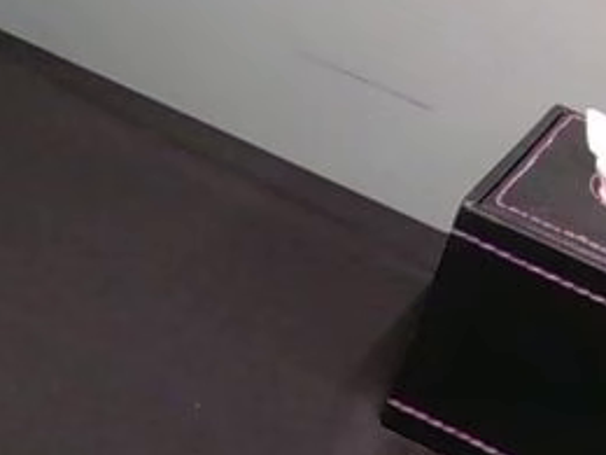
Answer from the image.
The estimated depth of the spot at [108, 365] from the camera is 33 cm.
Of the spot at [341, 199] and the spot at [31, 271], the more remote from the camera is the spot at [341, 199].
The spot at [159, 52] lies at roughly 83 cm from the camera.
